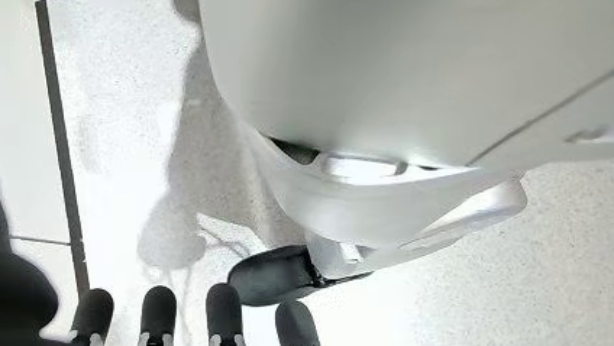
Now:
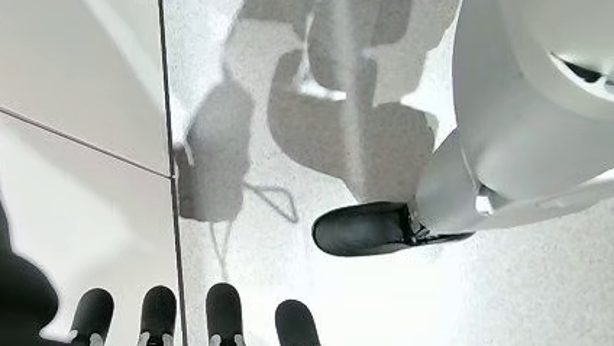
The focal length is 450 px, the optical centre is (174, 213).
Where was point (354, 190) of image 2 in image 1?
[262, 236]
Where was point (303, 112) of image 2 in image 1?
[204, 164]
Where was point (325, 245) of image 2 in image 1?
[241, 296]
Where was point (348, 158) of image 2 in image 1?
[252, 206]
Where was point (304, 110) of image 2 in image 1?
[205, 162]
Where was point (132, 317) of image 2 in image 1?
out of view
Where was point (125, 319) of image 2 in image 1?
out of view
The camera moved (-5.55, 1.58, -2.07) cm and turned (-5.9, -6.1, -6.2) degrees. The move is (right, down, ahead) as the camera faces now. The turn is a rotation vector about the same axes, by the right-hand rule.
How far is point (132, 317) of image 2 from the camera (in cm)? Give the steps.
Match in image 1: out of view, so can't triangulate
Estimated depth ≈ 44.8 cm
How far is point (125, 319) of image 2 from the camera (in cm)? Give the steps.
Match in image 1: out of view, so can't triangulate
Estimated depth ≈ 43.0 cm
